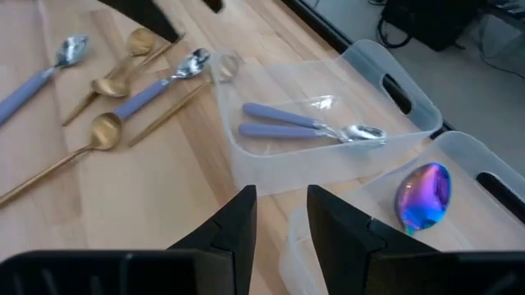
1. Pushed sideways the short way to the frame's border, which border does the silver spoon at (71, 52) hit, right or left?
left
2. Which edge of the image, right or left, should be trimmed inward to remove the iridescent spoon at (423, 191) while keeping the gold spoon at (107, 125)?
right
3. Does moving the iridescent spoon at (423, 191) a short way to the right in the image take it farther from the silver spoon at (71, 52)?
yes
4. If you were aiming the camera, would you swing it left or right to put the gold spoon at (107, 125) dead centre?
left
